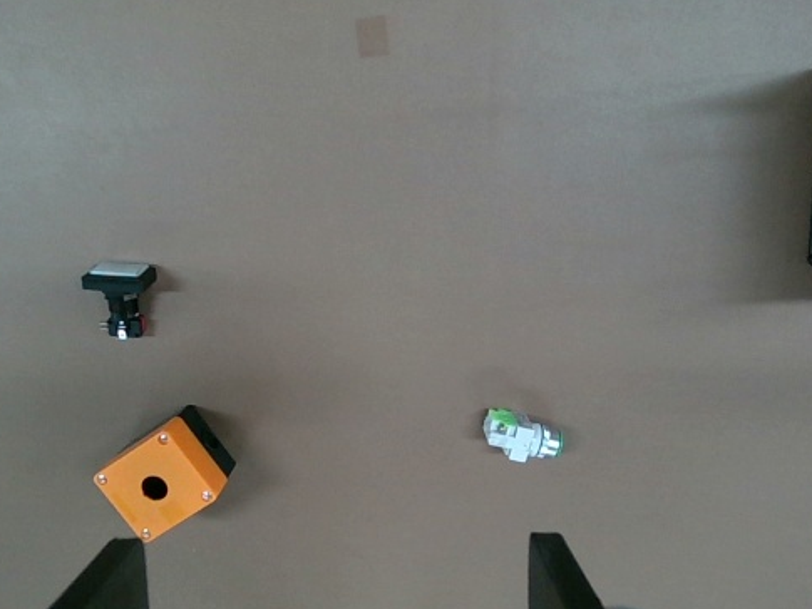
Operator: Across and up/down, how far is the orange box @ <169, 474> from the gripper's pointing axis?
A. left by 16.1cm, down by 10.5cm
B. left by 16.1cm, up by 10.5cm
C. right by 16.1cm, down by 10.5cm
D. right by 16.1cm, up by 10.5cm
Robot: A. left by 16.1cm, down by 10.5cm
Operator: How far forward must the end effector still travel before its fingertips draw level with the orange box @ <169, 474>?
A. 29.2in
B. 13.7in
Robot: B. 13.7in
